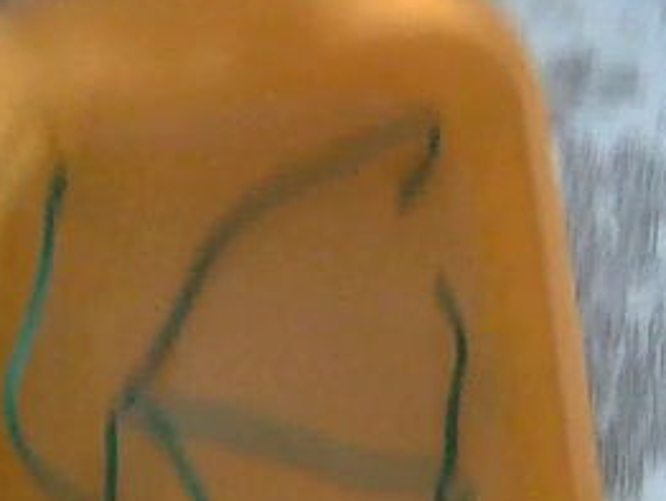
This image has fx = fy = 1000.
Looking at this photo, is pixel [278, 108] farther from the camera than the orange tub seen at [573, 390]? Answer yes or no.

Yes

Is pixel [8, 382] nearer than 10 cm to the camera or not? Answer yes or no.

No

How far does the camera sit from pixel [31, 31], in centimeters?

26.5 cm

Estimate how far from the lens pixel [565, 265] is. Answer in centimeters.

22.5 cm

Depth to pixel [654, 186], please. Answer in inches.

11.8 in

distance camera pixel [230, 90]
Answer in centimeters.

30.0 cm

